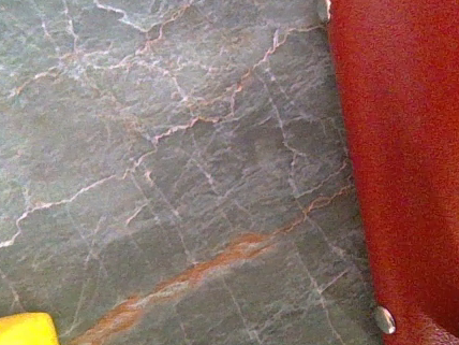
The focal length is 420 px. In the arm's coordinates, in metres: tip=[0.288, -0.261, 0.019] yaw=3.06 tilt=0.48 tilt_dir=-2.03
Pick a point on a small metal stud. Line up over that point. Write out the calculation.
Small metal stud: pixel (383, 318)
Going straight down, the gripper lands at: (252, 308)
Error right in the picture ~ 0.028 m
Error up in the picture ~ -0.001 m
Picture right, in the arm's axes = (cos(yaw), sin(yaw)) = (cos(3.06), sin(3.06)) = (-0.997, 0.082)
Picture up, in the arm's axes = (-sin(yaw), cos(yaw)) = (-0.082, -0.997)
Move = error right * picture right + error up * picture up = 0.028 * (-0.997, 0.082) + (-0.001) * (-0.082, -0.997) = (-0.028, 0.003) m
New position = tip + move = (0.288, -0.261) + (-0.028, 0.003) = (0.260, -0.258) m
Distance to move = sqrt((-0.028)**2 + 0.003**2) = 0.028 m
Lined up already (within 0.02 m)? 0.028 >= 0.02, so no
